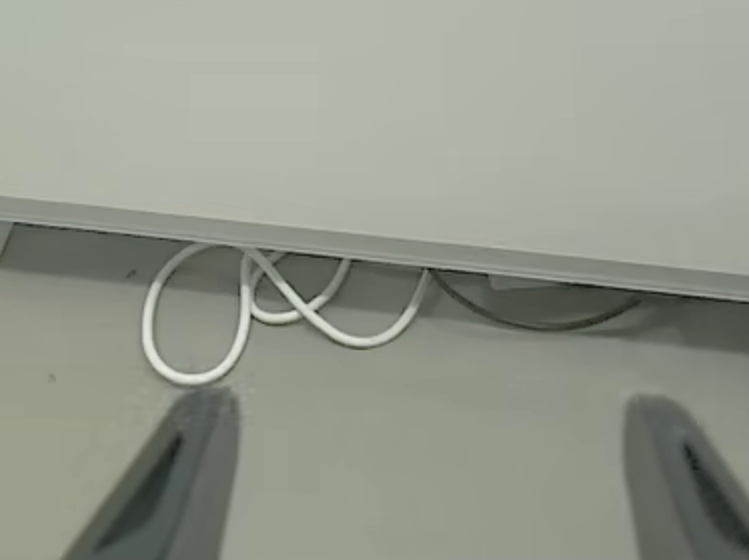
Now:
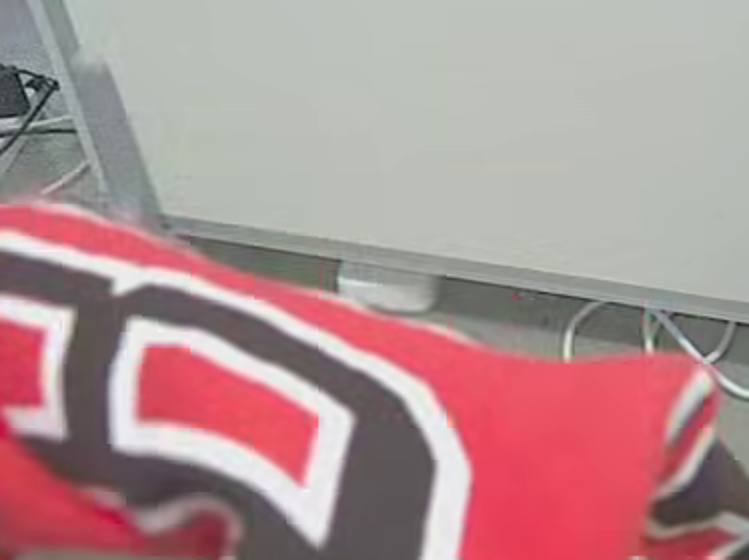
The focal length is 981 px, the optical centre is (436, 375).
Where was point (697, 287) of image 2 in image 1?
[280, 215]
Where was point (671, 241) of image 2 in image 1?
[241, 159]
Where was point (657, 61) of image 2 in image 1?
out of view
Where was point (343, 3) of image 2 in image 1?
out of view
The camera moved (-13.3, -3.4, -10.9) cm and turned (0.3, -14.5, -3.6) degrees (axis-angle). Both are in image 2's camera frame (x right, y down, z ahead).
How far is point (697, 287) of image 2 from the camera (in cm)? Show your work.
Same point in image 1: (280, 215)
Lens distortion: small
Without the rotation = (280, 215) rotated by (-0.3, 14.5, 3.6) degrees = (540, 220)
Disparity in x = 540 − 697 = -157 px
Pixels from centre = 540 − 436 = 104 px
Depth = (focal length × move right − pixels from centre × move ahead) / disparity = (981 × (-13.3) − 104 × (-10.9)) / (-157) = (-13047.3 − (-1133.6)) / (-157) = -11913.7 / (-157) = 75.9 cm
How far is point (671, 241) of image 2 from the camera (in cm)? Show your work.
Same point in image 1: (241, 159)
Lens distortion: small
Without the rotation = (241, 159) rotated by (-0.3, 14.5, 3.6) degrees = (505, 164)
Disparity in x = 505 − 671 = -166 px
Pixels from centre = 505 − 436 = 69 px
Depth = (focal length × move right − pixels from centre × move ahead) / disparity = (981 × (-13.3) − 69 × (-10.9)) / (-166) = (-13047.3 − (-752.1)) / (-166) = -12295.2 / (-166) = 74.1 cm
